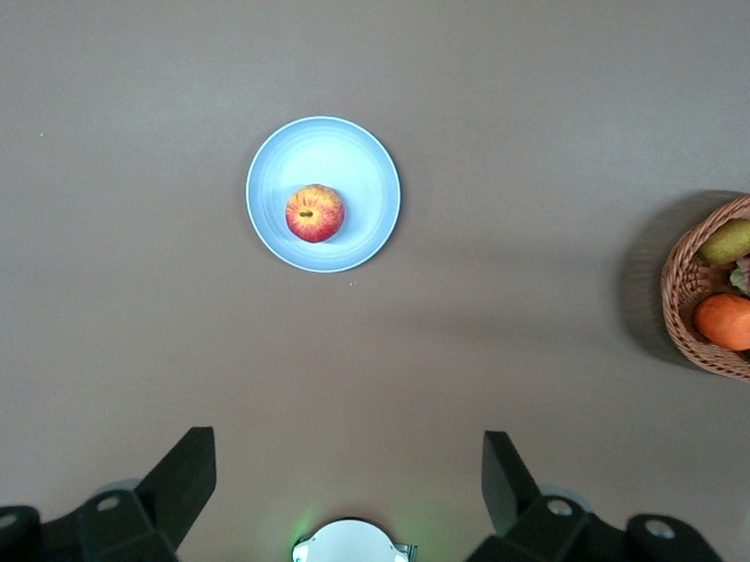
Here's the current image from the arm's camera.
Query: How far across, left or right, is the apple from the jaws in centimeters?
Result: Left 6.5 centimeters
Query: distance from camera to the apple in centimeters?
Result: 54.9 centimeters
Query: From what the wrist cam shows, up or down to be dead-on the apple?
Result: Up
